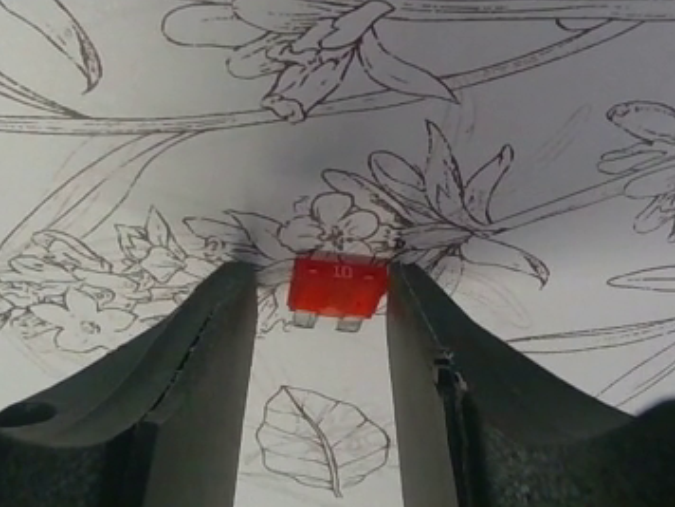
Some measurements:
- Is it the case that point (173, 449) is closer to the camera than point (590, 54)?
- yes
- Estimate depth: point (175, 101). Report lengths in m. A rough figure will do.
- approximately 0.12m
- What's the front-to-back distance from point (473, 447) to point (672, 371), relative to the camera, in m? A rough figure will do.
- approximately 0.11m
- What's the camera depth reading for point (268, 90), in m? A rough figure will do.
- approximately 0.12m
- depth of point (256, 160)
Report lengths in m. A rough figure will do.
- approximately 0.13m
